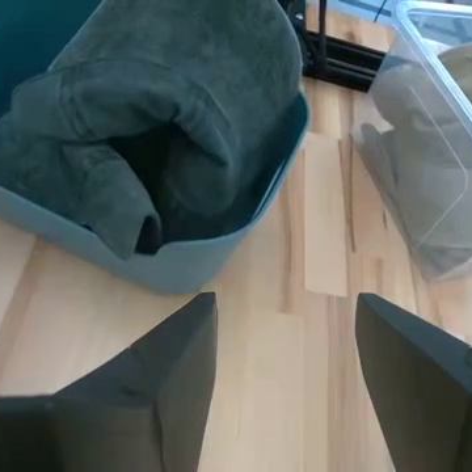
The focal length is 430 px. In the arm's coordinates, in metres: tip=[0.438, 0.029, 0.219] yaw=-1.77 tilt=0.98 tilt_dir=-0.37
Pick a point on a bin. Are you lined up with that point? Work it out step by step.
Bin: pixel (163, 256)
Spot straight below the gripper: (186, 447)
Error right in the picture ≈ -0.034 m
Error up in the picture ≈ 0.102 m
Picture right, in the arm's axes = (cos(yaw), sin(yaw)) = (cos(-1.77), sin(-1.77)) = (-0.198, -0.980)
Picture up, in the arm's axes = (-sin(yaw), cos(yaw)) = (0.980, -0.198)
Move = error right · picture right + error up · picture up = -0.034 · (-0.198, -0.980) + 0.102 · (0.980, -0.198) = (0.107, 0.013) m
Goal = tip + move = (0.438, 0.029) + (0.107, 0.013) = (0.545, 0.042) m
Distance to move = √(0.107² + 0.013²) = 0.108 m
Lined up (within 0.02 m)? 0.108 ≥ 0.02, so no
